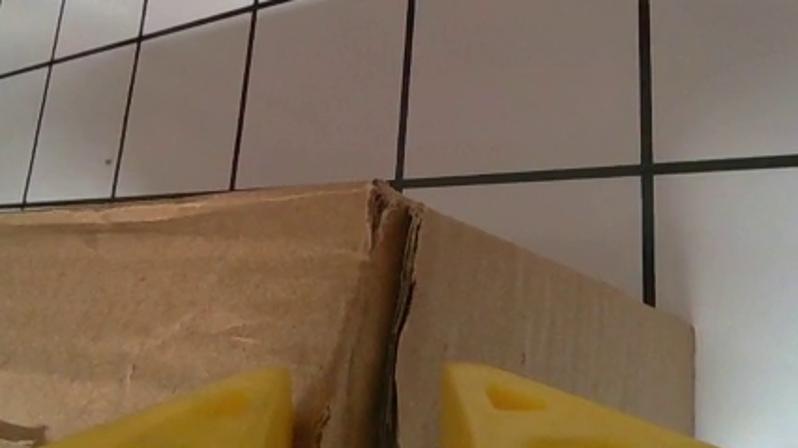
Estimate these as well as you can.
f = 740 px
(1) Do we move right or left to line up with the plain brown corrugated-cardboard paper box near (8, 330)?
Solution: left
(2) What's the forward offset of the plain brown corrugated-cardboard paper box from the fingertips along the tool axis, in inches? Just the number.
Solution: 1.7
